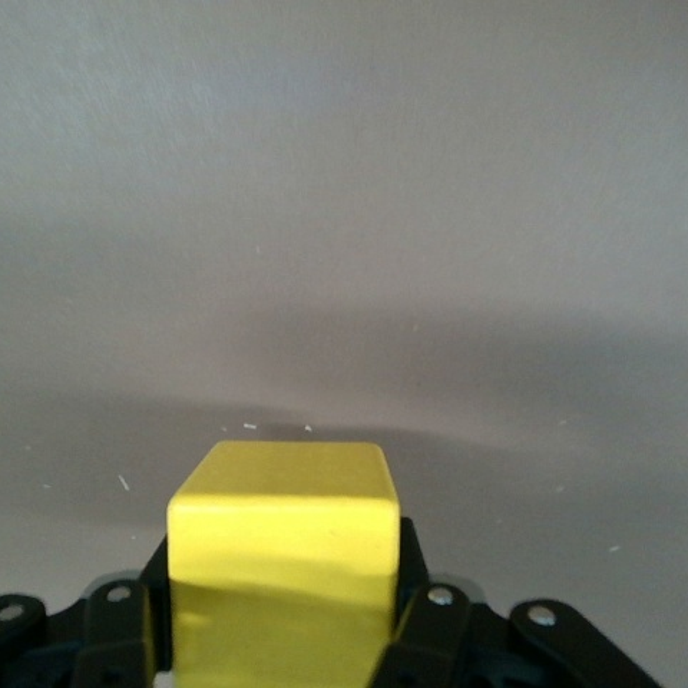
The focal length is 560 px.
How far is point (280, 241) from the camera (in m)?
0.191
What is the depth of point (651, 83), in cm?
18.1
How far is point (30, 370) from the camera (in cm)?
20.1
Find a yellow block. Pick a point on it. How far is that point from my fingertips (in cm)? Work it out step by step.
Where the fingertips would meet: at (298, 548), depth ≈ 16.4 cm
Yellow block: at (284, 526), depth ≈ 11.8 cm
Forward = object depth − fingertip depth = 11.8 − 16.4 = -4.6 cm
Right of the fingertips ≈ 0.0 cm
Down from the fingertips ≈ -2.1 cm
Straight-line distance = √(forward² + right² + down²) = √((-4.6)² + 0.0² + (-2.1)²) = 5.1 cm
